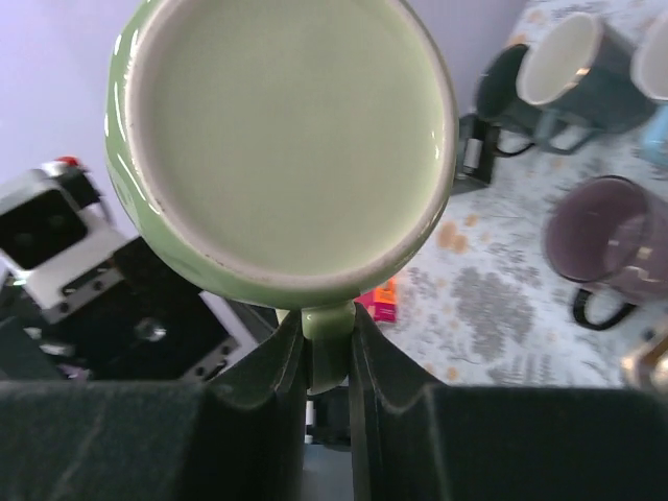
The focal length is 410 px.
Prompt: Which is farther from the spot the photo was taken from, the spot at (221, 109) or the spot at (332, 306)?
Response: spot at (332, 306)

Prompt: The spot at (221, 109) is how far from the spot at (479, 377) (m)? No need to be exact. Leave out the unit.
Response: 0.51

Prompt: Is the spot at (479, 377) set back farther from the camera than the spot at (549, 235)? Write 1 for yes and 0 for no.
Response: 1

Prompt: What's the z-distance of the spot at (542, 321) from the camera (m)? No need to be exact. Leave out the unit.
Response: 0.45

Prompt: Tell me how far into the scene the spot at (260, 285) sits, measured from the camera. (Unit: m) No need to be exact. Leave out the unit.
Response: 0.08

Prompt: From the camera, how far is the spot at (43, 101) (m)? No need to be exact. Leave out the unit.
Response: 0.59

Prompt: What's the straight distance from the spot at (260, 285) over to the spot at (43, 101) (m)? No need to be exact. Leave out the unit.
Response: 0.70

